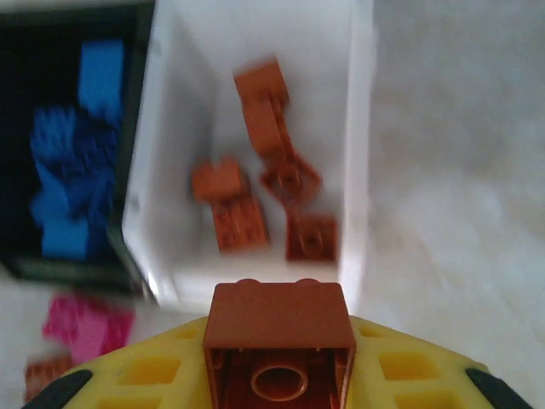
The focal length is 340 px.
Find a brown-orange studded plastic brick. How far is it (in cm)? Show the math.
Pixel: (278, 344)
Edge pixels: (203, 344), (355, 344)
Size in the image = 355 - 203 = 152 px
True size: about 3.2 cm
Distance from the camera = focal length * true size / size in the image = 340 * 3.2 / 152 = 7.2 cm
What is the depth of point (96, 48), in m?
0.218
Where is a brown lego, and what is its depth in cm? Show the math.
Pixel: (222, 182)
Edge pixels: (217, 165), (223, 200)
Size in the image = sqrt((223 - 217)^2 + (200 - 165)^2) = 36 px
True size: about 2.3 cm
Distance from the camera = focal length * true size / size in the image = 340 * 2.3 / 36 = 21.7 cm
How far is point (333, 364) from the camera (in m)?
0.081
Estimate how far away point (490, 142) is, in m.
0.219
